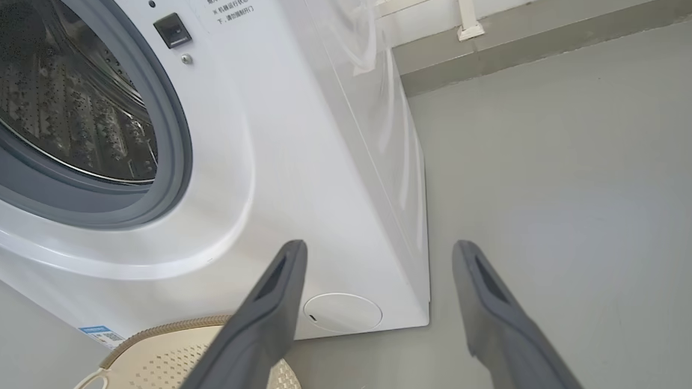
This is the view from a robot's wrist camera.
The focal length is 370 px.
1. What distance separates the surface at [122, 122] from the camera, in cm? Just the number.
61.5
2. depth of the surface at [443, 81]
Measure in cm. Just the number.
96.7
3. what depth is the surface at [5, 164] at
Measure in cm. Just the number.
45.0
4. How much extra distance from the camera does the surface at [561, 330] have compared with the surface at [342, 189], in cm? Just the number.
8.9
